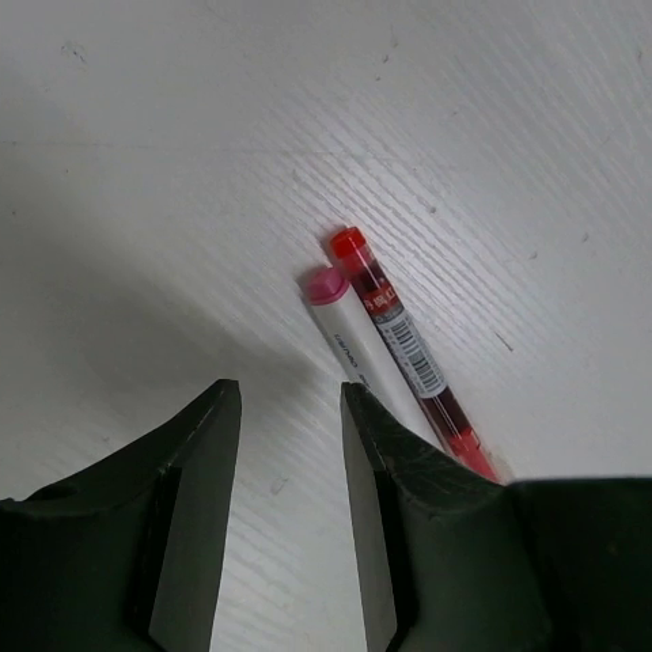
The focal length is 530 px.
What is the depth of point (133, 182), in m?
0.14
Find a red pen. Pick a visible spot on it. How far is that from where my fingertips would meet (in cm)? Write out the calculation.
Where the fingertips would meet: at (288, 391), depth ≈ 14.9 cm
Red pen: at (367, 277), depth ≈ 15.5 cm
Forward = object depth - fingertip depth = 15.5 - 14.9 = 0.6 cm
Right of the fingertips ≈ 2.3 cm
Down from the fingertips ≈ -3.2 cm
Distance = √(forward² + right² + down²) = √(0.6² + 2.3² + (-3.2)²) = 4.0 cm
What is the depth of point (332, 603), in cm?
18.6
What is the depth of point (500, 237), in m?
0.17
